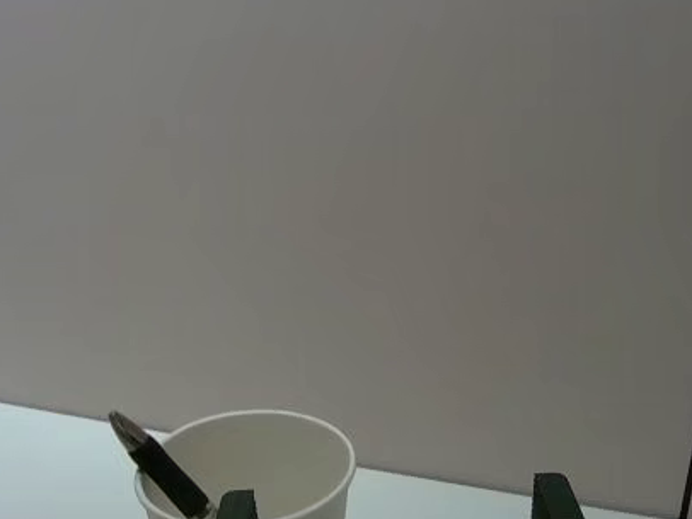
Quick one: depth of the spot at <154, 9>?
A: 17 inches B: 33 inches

A

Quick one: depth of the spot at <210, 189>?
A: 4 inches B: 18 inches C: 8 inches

B

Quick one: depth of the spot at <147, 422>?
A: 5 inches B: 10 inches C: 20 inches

C

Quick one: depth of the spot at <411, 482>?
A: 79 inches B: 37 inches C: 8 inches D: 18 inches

D

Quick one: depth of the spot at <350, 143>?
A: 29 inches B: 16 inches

B

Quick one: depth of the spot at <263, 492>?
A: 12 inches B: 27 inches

A

